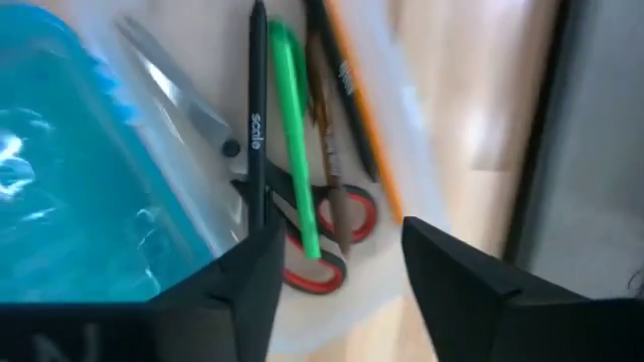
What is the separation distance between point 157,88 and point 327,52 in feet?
0.306

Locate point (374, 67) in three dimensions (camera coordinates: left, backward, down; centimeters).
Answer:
(-3.4, -20.7, -7.1)

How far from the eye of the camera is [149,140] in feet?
0.555

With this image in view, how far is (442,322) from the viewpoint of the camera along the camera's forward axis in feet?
0.270

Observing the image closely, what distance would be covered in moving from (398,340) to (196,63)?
0.253 m

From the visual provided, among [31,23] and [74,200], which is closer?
[31,23]

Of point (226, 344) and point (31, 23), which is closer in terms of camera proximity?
point (226, 344)

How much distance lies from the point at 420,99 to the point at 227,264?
19.1 centimetres

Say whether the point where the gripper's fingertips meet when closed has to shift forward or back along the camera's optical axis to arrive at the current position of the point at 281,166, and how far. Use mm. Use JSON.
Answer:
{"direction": "forward", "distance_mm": 81}

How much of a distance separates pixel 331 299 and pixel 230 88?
6.22 inches

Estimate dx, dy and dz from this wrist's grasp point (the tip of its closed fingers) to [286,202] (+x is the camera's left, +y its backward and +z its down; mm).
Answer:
(31, -85, -6)

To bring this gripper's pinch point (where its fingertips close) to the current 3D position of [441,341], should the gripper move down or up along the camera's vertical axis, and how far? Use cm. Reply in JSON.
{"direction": "down", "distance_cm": 2.2}

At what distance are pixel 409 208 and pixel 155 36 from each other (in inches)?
7.52

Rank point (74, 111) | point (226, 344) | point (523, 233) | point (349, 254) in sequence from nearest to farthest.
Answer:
point (226, 344) < point (74, 111) < point (349, 254) < point (523, 233)

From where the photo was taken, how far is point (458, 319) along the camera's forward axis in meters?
0.075

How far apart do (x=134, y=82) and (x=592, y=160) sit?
342mm

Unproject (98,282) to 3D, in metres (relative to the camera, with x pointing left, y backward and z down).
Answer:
(0.125, -0.181, 0.056)

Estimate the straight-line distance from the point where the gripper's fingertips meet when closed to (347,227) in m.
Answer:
0.106

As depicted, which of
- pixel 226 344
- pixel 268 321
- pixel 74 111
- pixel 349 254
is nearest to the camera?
pixel 226 344

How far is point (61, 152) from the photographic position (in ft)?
0.525

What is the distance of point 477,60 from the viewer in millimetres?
232

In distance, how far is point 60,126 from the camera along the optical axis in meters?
0.157

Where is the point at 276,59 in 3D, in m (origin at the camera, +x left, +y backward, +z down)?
(0.024, -0.173, -0.064)

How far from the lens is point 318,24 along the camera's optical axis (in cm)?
17.9

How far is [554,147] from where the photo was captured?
263 millimetres

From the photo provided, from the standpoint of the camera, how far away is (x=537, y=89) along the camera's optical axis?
0.258 metres

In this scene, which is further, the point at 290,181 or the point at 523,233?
the point at 523,233
